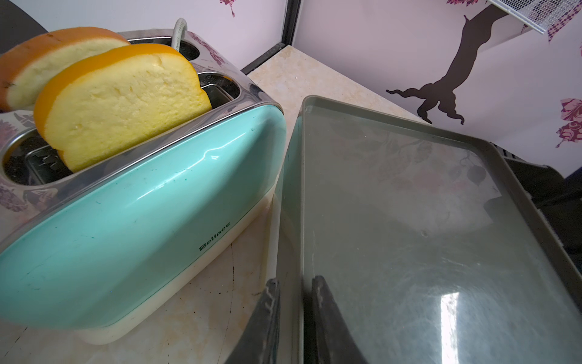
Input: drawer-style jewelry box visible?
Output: No.
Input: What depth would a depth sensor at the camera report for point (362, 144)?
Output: Approx. 17.3cm.
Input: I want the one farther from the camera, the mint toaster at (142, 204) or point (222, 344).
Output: Point (222, 344).
